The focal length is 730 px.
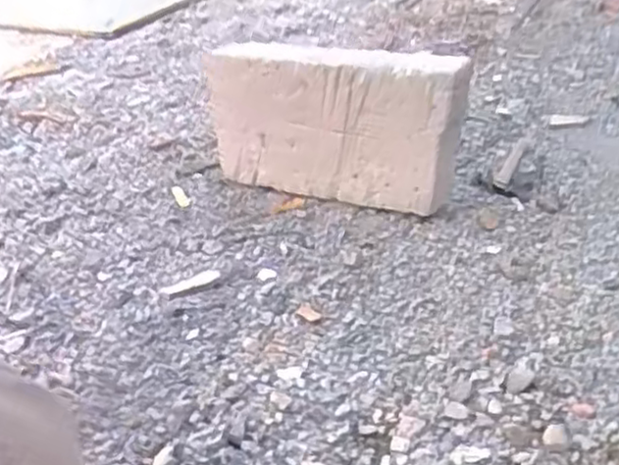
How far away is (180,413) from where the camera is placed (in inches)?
27.94

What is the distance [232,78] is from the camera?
101.8 centimetres

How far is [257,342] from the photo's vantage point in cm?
78.4

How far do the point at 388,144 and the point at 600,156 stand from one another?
1.170 ft

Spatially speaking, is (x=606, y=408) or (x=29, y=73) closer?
(x=606, y=408)

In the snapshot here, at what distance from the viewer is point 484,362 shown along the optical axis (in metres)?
0.717

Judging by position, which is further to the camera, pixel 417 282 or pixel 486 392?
pixel 417 282

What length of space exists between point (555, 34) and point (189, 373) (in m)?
1.088

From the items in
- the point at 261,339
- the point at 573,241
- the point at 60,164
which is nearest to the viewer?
the point at 261,339

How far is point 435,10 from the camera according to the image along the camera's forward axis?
1803 millimetres

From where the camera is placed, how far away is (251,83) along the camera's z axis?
3.245 feet

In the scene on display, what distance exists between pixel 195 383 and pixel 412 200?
0.366m

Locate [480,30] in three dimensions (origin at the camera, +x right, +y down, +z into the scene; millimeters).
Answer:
(374, -442, 1591)

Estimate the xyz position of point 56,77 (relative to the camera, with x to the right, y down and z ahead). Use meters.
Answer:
(-0.532, -0.325, 1.544)

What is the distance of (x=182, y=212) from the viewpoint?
1.039 m

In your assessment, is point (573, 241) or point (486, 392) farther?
point (573, 241)

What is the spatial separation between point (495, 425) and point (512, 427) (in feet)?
0.048

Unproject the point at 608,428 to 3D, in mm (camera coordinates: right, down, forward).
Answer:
(264, 173, 641)

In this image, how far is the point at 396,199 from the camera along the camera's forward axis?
0.945 metres

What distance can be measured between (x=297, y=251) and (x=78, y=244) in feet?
1.012

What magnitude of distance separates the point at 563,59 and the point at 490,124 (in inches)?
12.79

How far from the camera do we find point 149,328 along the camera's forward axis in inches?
32.50

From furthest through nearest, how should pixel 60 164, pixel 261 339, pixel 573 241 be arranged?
pixel 60 164, pixel 573 241, pixel 261 339
